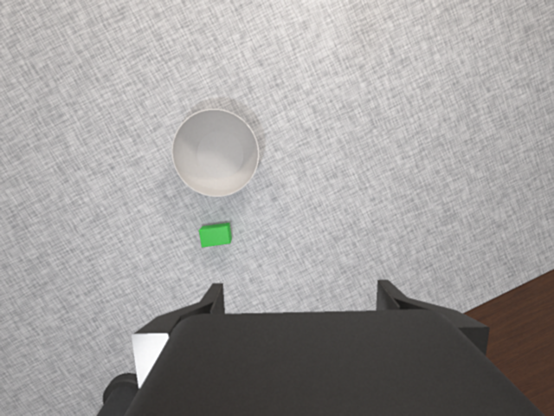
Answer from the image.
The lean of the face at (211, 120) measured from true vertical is 32 degrees.
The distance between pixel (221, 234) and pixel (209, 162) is 132 mm.
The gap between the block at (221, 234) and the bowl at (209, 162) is 59 mm.
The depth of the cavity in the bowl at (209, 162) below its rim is 55 mm.
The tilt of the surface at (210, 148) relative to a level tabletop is 0 degrees.
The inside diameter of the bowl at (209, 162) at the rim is 137 mm.
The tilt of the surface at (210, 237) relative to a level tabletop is 0 degrees.
